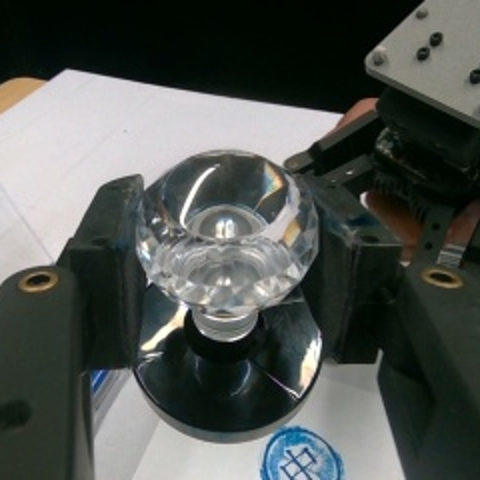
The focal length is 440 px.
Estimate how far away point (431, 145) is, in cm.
17.5
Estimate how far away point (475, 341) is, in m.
0.060
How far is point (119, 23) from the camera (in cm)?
92.9
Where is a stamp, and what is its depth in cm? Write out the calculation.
Position in the image: (301, 457)
Opposite edges: (265, 453), (337, 453)
Size in the image = 337 - 265 = 72 px
Real size ~ 3.9 cm
Depth = focal length * real size / size in the image = 440 * 3.9 / 72 = 23.8 cm
